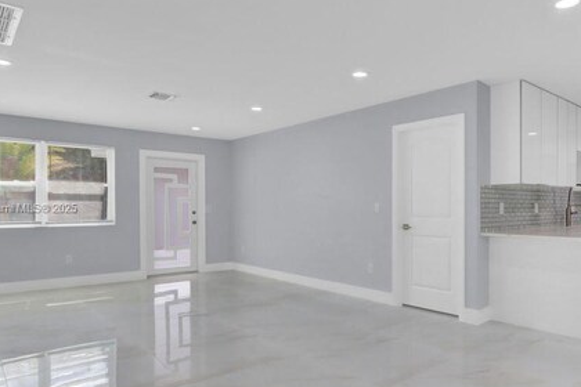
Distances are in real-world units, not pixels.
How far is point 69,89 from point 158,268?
3669mm

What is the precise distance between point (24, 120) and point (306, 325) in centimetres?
522

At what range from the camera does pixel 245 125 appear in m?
7.08

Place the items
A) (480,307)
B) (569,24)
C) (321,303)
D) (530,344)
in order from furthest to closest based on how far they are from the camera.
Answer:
1. (321,303)
2. (480,307)
3. (530,344)
4. (569,24)

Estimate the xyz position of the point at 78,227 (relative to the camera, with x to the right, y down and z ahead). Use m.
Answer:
(-3.17, 0.53, 7.18)

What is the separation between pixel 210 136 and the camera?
8.25 m

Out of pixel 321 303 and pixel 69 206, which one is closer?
pixel 321 303

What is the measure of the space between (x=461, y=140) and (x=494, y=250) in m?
1.21

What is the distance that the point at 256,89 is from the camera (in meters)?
4.93

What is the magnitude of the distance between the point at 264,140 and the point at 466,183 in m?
4.12

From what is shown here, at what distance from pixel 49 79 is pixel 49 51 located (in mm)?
961

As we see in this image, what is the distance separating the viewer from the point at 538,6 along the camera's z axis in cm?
263

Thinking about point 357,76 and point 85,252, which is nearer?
point 357,76

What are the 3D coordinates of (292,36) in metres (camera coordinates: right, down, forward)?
(0.03, -1.18, 3.38)

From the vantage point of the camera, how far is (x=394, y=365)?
320cm

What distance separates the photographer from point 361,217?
5.65 meters

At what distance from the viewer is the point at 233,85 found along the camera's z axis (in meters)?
4.80

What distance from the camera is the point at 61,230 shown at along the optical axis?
7.09m

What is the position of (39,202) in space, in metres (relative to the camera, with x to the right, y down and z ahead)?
(-3.61, 0.15, 7.00)

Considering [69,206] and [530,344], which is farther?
[69,206]

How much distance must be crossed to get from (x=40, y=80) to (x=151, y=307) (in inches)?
106

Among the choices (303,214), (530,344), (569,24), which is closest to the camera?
(569,24)

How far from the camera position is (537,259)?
4007mm
